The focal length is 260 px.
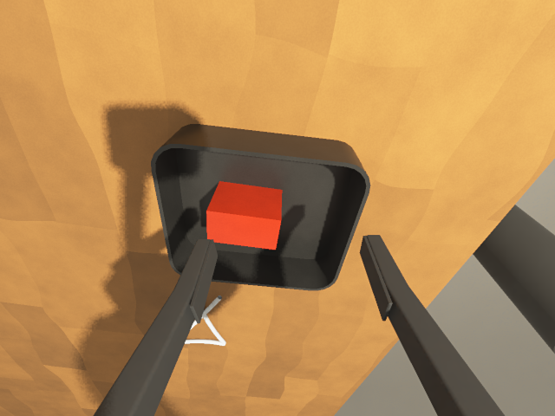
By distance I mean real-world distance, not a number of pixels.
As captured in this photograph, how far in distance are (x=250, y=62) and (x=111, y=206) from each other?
0.505ft

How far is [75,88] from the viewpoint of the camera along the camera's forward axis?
0.15 m

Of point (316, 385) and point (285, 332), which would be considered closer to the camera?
point (285, 332)

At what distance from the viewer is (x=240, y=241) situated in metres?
0.17

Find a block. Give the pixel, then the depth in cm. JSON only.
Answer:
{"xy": [244, 215], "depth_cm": 15.5}

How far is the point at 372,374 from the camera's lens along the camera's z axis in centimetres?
221.7

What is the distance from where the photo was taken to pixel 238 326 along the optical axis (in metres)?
0.30

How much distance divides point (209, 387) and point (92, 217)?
337mm

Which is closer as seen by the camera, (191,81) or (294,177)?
(191,81)

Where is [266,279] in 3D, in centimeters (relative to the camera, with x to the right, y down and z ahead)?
(-0.9, 5.7, 20.4)

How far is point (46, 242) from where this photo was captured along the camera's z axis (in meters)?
0.23

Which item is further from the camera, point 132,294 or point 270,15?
point 132,294

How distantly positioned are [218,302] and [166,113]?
19.4 cm

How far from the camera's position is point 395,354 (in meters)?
2.00

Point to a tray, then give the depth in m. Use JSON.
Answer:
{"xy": [306, 194], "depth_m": 0.188}

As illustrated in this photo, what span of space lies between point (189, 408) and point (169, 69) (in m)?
0.55

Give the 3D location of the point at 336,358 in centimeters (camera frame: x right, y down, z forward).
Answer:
(7.8, 19.7, 33.4)

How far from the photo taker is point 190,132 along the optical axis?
0.493 ft

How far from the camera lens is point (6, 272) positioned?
25.5 cm
